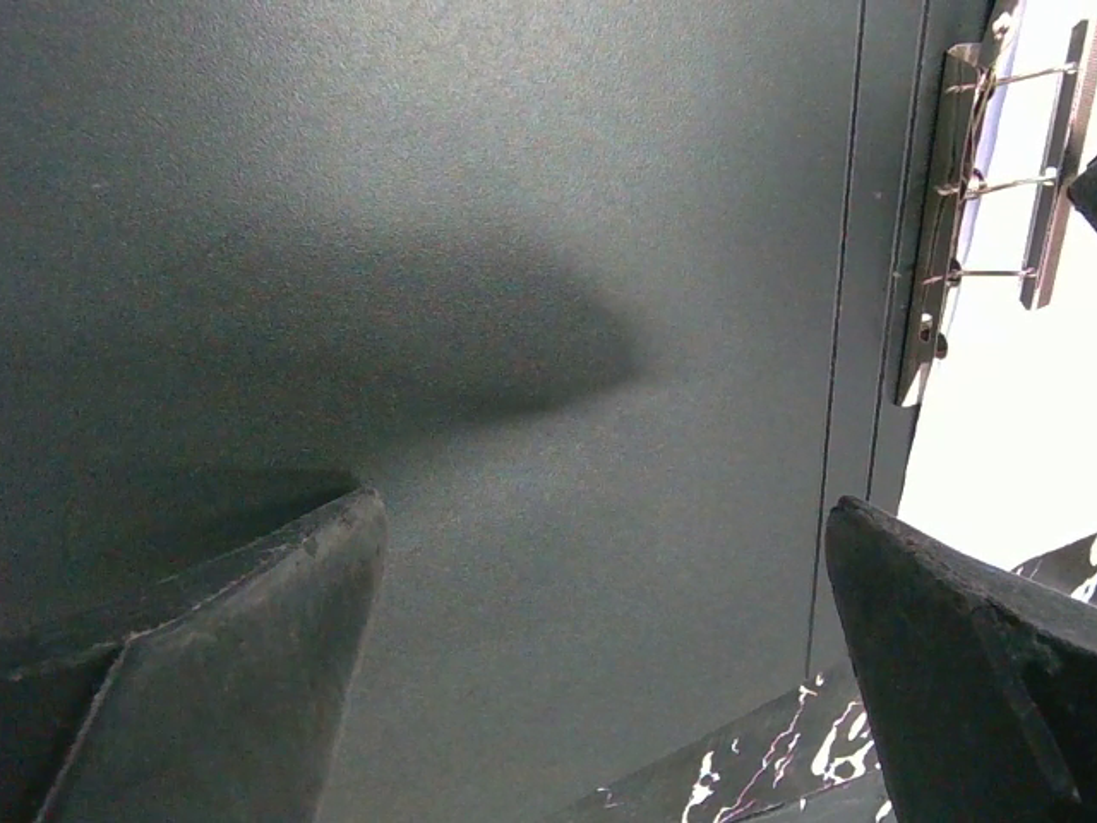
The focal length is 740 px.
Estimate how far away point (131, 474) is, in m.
0.132
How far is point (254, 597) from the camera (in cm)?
9.6
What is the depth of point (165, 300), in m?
0.123
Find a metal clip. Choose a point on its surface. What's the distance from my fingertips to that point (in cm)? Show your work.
Where the fingertips would meet: at (603, 507), depth ≈ 14.9 cm
Metal clip: at (974, 60), depth ≈ 17.8 cm
Forward = object depth − fingertip depth = 17.8 − 14.9 = 2.9 cm
Right of the fingertips ≈ 8.9 cm
Down from the fingertips ≈ -10.5 cm
Straight-line distance = √(forward² + right² + down²) = √(2.9² + 8.9² + (-10.5)²) = 14.1 cm
